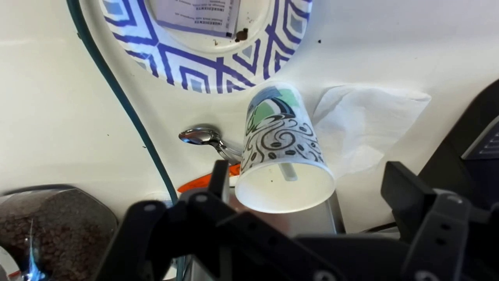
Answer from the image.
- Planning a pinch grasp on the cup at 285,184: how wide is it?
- around 7.1 cm
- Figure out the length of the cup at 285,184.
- around 12.3 cm
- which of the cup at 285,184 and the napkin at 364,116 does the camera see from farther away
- the napkin
